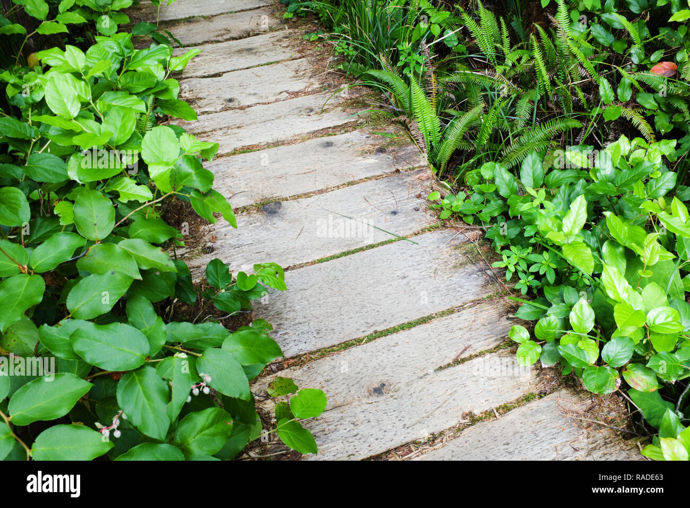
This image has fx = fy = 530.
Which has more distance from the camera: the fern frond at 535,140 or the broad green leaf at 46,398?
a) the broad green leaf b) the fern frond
b)
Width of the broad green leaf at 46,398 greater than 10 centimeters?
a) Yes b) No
b)
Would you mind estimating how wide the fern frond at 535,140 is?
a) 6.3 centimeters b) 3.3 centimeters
a)
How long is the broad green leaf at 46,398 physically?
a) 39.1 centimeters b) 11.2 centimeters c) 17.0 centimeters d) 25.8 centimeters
b)
